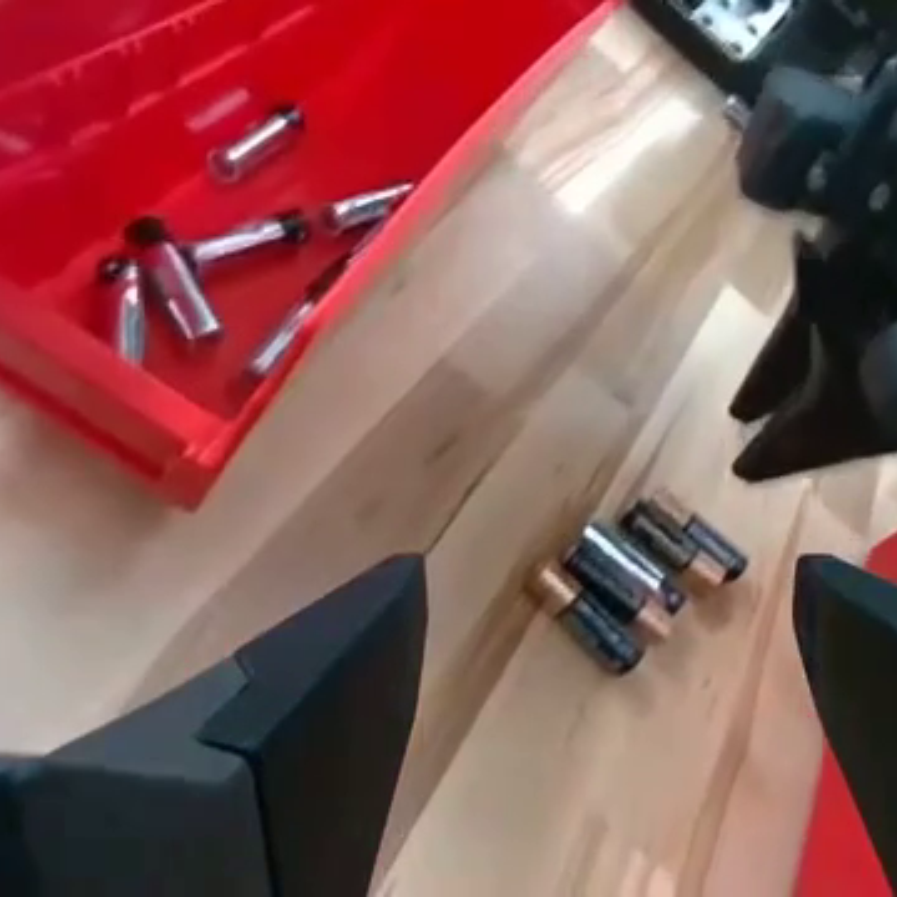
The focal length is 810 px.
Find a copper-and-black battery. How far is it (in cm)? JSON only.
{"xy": [556, 589], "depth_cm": 29.0}
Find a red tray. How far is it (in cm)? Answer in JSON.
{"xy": [53, 103], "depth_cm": 21.2}
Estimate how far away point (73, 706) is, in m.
0.21
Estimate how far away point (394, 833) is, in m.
0.23
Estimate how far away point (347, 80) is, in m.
0.38
